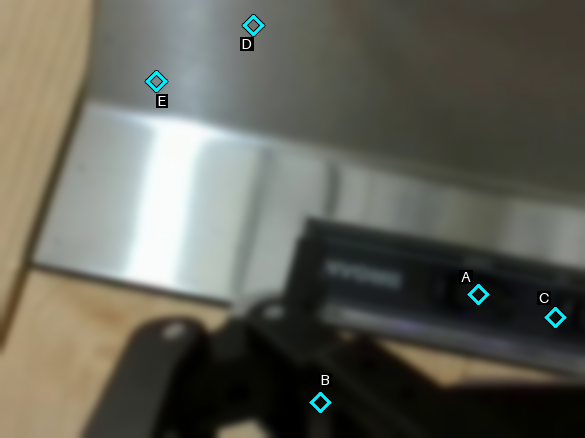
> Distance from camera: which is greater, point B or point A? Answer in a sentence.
Looking at point B and point A, the one further back is point A.
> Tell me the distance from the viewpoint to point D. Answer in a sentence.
Point D is at a depth of 180 mm.
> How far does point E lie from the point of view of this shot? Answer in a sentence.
From the lens, point E is about 215 mm away.
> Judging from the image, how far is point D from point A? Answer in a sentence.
From point D to point A it is 124 mm.
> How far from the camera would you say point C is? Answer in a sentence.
From where the picture was taken, point C is about 200 mm away.
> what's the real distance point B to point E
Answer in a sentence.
In the real scene, point B and point E are separated by 156 mm, point to point.
